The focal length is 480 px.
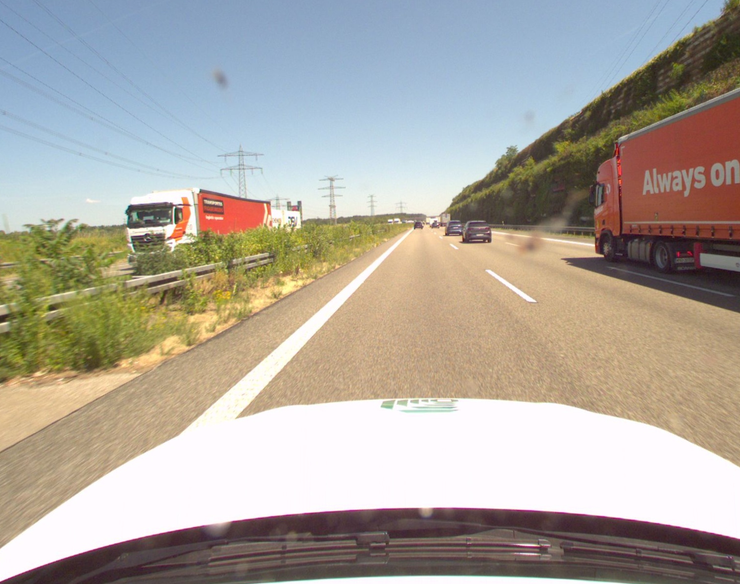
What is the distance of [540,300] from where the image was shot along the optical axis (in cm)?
879

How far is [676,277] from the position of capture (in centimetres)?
1115

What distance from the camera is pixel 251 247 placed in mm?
11741

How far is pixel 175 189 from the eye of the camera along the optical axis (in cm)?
2691

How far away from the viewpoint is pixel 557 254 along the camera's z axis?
759 inches

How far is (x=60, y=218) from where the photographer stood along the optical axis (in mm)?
7440

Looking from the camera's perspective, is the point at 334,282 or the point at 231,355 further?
the point at 334,282

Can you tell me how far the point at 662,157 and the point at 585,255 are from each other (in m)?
7.43

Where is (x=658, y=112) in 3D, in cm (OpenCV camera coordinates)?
(2010, -1224, 3015)

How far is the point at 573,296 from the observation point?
9.14 meters

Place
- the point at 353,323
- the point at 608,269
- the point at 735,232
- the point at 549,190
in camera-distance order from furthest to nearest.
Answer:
1. the point at 549,190
2. the point at 608,269
3. the point at 735,232
4. the point at 353,323

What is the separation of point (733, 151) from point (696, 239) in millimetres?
3564

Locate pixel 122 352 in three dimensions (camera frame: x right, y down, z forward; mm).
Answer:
(-2716, 617, 5736)

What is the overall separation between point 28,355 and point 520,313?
6506mm

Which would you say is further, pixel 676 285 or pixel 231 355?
pixel 676 285

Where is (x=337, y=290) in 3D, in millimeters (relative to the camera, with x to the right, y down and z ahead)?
(-686, -68, 10946)

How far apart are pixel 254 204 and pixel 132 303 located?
3175 centimetres

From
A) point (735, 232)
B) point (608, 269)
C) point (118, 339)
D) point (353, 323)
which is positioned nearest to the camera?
point (118, 339)

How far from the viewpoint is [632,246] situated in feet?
45.8

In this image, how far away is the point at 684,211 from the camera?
425 inches

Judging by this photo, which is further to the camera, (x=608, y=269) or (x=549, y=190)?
(x=549, y=190)

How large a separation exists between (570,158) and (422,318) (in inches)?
1949

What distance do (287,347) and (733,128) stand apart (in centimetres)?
956
